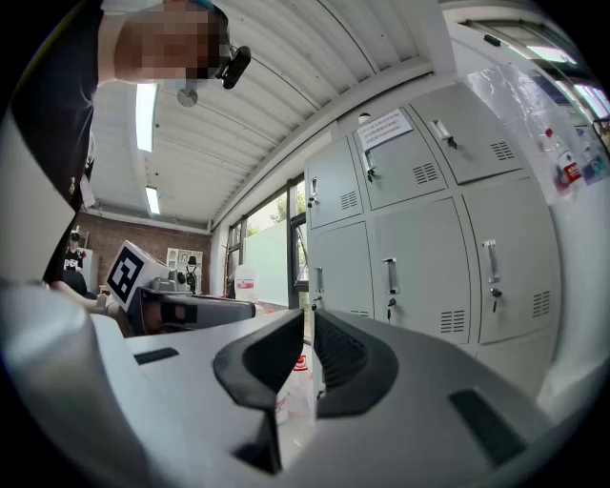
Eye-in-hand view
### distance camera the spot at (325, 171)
672 mm

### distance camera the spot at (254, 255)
2836 mm

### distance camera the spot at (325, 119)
1315 mm

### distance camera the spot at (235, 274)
1481 mm

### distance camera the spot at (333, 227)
594 mm

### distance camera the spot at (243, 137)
1647 mm

